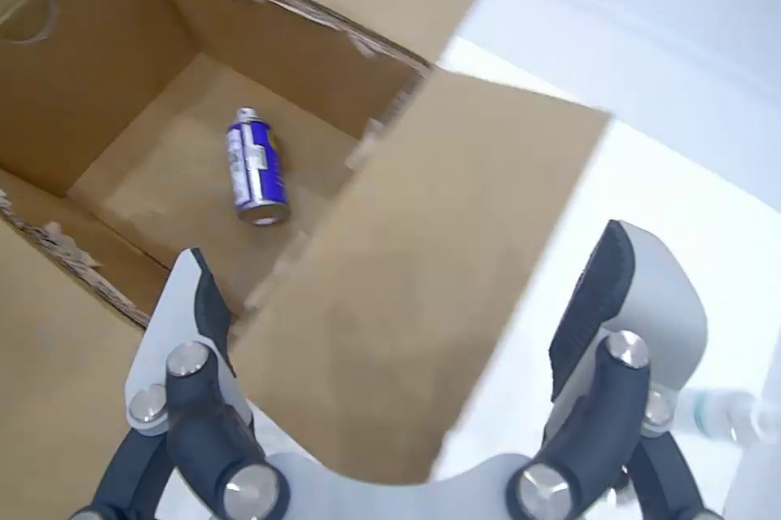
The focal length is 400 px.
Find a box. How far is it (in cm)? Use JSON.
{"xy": [30, 48], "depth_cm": 29.9}
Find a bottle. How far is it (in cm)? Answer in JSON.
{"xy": [730, 414], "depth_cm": 27.1}
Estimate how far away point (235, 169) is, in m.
0.364
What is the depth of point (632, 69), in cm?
129.2
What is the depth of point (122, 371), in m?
0.190
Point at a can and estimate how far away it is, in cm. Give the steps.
Location: (257, 171)
Edge pixels: (242, 107), (266, 225)
Size in the image = √((266 - 242)² + (225 - 107)²) = 120 px
Real size ≈ 11.9 cm
Depth = focal length · real size / size in the image = 400 · 11.9 / 120 = 39.7 cm
